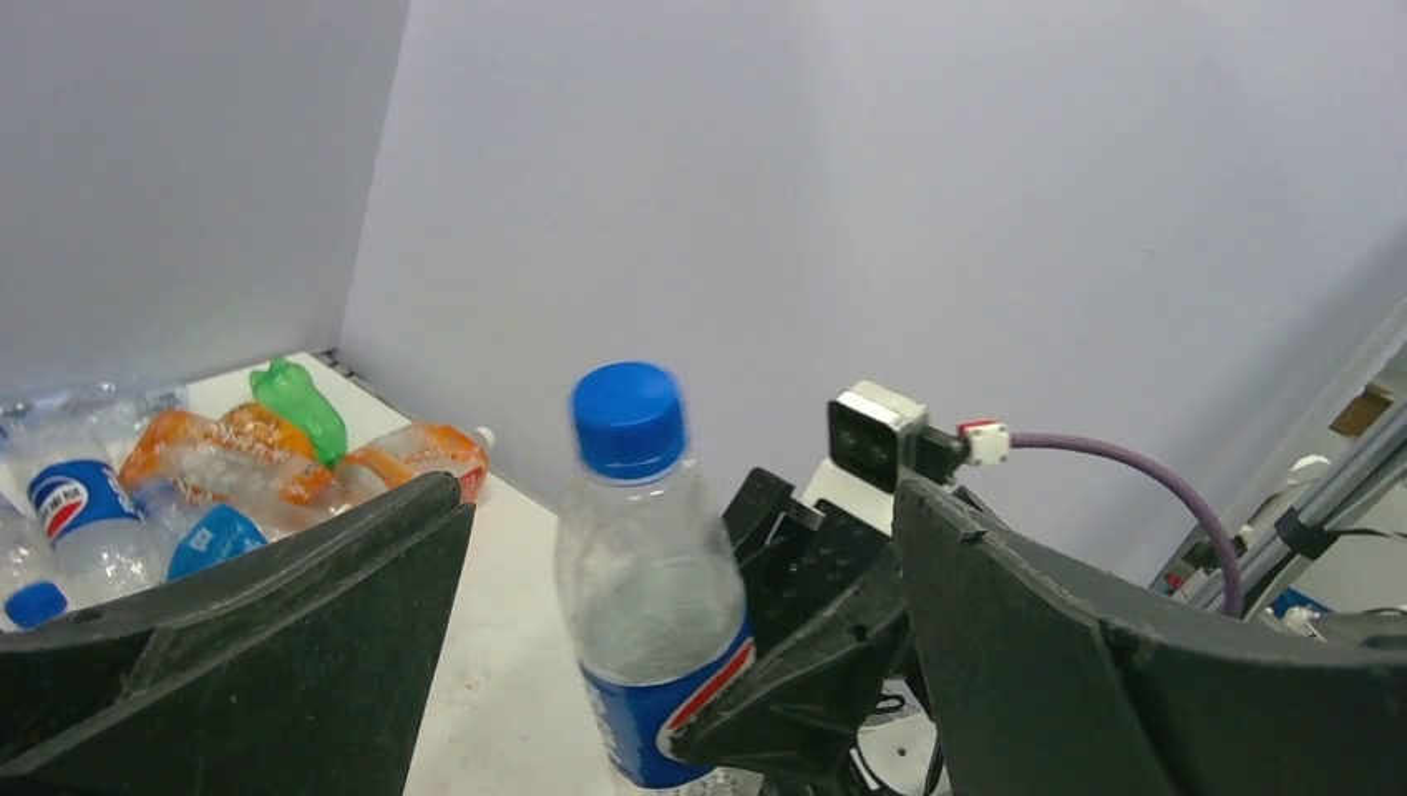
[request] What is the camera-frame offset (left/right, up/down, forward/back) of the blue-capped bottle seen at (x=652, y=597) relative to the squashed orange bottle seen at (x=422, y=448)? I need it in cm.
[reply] right: 28.2, then down: 1.1, then back: 55.7
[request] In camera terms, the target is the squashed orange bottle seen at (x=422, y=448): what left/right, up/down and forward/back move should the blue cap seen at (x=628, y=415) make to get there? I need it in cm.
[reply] left: 27.7, then down: 4.2, then forward: 57.8
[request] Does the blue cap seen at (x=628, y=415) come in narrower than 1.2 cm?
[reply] No.
